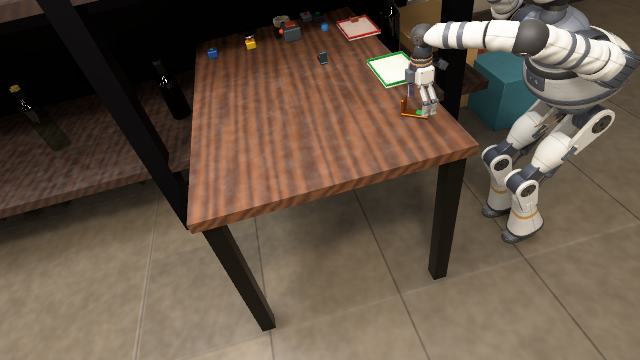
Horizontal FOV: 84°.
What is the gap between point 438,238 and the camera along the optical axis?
1.423m

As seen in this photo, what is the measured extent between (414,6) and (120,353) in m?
2.726

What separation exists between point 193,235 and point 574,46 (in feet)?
6.219

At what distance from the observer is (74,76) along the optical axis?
240.1cm

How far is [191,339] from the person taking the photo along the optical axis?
1.602 meters

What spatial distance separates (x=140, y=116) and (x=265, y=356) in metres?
1.170

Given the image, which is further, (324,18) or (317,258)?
(324,18)

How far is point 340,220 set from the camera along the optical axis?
6.443 feet

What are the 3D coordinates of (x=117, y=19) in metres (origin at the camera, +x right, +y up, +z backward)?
(-1.267, 1.004, -2.242)

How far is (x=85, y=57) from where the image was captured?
136.5 cm

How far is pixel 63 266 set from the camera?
2.026 metres

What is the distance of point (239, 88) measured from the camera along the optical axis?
62.09 inches

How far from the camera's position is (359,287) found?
1661mm

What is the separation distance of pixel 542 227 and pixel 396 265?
0.739 m

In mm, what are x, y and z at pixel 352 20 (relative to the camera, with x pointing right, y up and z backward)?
(171, 838, -1882)

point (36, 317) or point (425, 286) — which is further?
point (36, 317)

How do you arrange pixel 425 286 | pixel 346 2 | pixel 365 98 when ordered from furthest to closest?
pixel 346 2 → pixel 425 286 → pixel 365 98

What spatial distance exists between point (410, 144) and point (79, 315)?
179.6 centimetres

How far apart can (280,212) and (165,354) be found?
88.7 cm

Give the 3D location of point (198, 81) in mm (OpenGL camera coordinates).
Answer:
(-573, 464, -1689)

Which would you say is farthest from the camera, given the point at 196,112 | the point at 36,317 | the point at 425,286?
the point at 36,317

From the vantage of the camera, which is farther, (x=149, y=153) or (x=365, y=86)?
(x=149, y=153)

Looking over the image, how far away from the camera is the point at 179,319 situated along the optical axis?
168.2 cm
